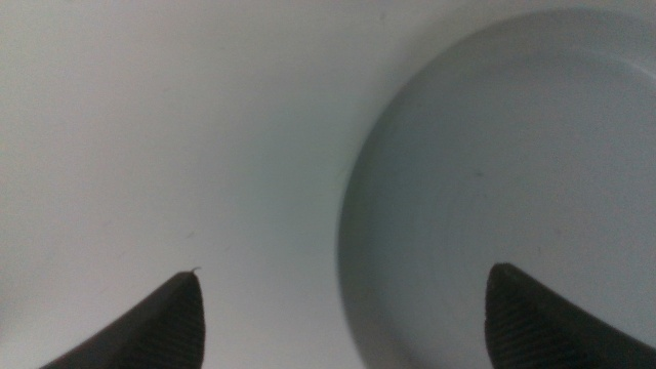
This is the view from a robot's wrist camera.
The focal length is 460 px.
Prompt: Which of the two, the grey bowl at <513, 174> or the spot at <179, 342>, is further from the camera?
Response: grey bowl at <513, 174>

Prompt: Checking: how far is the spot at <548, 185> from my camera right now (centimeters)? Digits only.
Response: 19.4

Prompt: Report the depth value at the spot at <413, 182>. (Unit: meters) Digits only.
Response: 0.193

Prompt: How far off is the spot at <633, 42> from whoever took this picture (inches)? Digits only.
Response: 7.5

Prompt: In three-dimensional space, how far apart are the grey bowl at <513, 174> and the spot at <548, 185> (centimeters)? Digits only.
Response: 1.6

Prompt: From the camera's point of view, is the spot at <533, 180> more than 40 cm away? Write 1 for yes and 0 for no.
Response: 0

